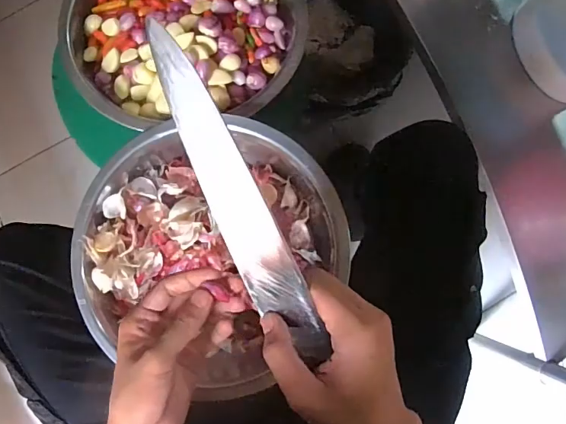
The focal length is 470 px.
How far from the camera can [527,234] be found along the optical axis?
771 mm

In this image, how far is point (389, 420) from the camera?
0.997ft

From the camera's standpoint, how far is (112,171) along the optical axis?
0.481m

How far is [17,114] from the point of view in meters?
1.016

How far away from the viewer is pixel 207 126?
25.7 centimetres

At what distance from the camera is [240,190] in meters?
0.274

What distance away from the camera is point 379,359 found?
0.973ft

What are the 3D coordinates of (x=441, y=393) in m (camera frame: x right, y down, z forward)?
(0.186, 0.201, 0.481)

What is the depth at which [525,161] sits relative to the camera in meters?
0.780

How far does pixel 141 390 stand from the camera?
325mm
